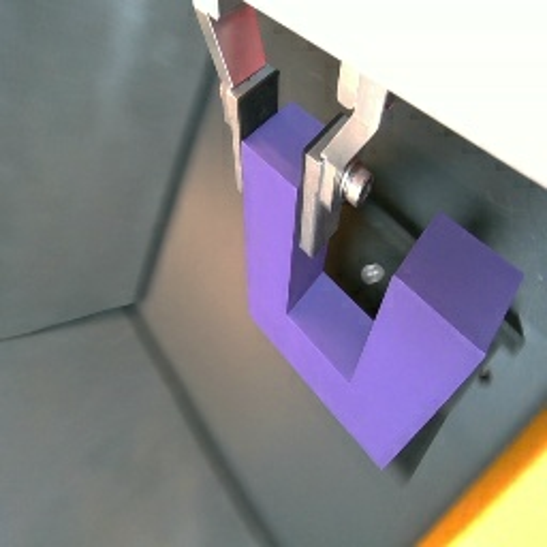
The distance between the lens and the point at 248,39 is 120 millimetres.
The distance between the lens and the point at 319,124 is 132 millimetres.
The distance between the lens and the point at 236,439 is 308 millimetres.
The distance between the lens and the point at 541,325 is 177 millimetres.
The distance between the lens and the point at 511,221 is 181 millimetres.
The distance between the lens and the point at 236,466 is 310 millimetres.
